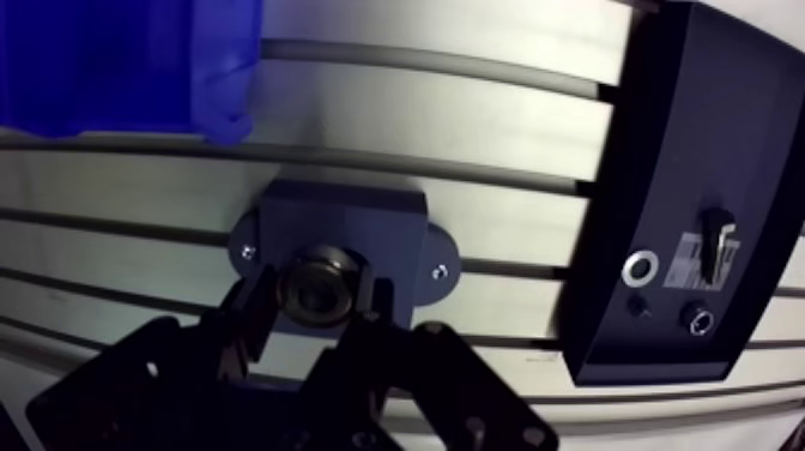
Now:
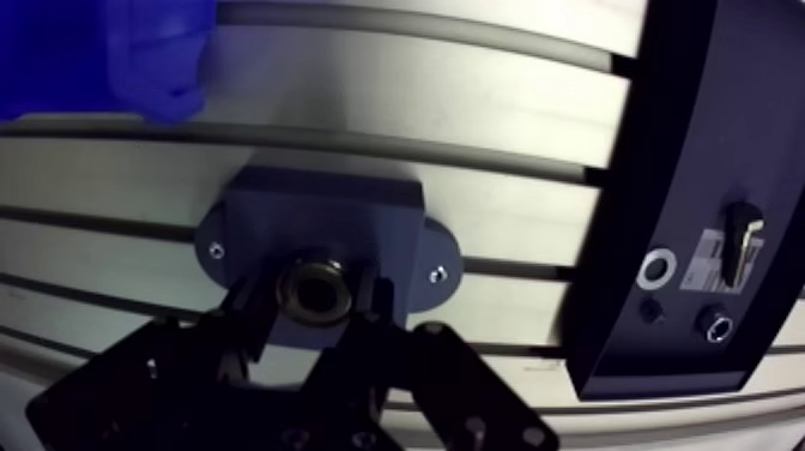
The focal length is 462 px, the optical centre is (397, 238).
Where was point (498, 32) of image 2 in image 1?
[500, 66]
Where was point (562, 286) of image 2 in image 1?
[558, 284]
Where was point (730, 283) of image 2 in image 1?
[709, 281]
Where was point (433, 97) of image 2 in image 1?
[444, 123]
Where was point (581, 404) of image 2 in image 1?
[577, 393]
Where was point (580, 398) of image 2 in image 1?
[576, 385]
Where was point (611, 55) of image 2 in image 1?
[597, 84]
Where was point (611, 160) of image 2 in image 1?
[598, 173]
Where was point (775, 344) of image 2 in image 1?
[754, 339]
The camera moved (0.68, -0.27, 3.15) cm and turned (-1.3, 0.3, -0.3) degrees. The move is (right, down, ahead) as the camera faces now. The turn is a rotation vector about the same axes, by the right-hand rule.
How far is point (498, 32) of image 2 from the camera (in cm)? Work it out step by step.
Match in image 1: (500, 66)
Lens distortion: too large to triangulate
Estimated depth ≈ 16.4 cm
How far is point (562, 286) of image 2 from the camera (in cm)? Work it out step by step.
Match in image 1: (558, 284)
Lens distortion: too large to triangulate
Estimated depth ≈ 21.2 cm
